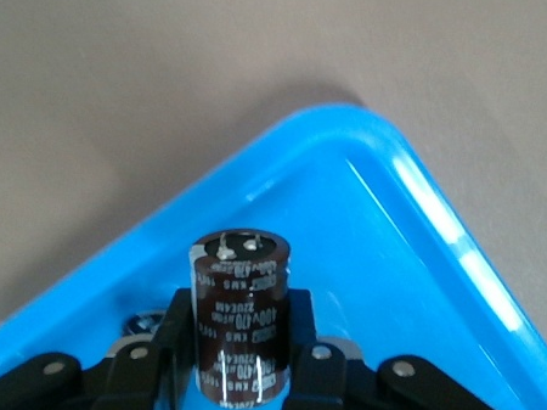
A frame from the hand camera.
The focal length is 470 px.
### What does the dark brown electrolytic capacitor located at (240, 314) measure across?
1.1 in.

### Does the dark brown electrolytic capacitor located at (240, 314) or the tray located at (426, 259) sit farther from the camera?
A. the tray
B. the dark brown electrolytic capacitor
A

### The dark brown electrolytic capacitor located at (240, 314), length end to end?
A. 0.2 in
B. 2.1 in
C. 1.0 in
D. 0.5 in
B

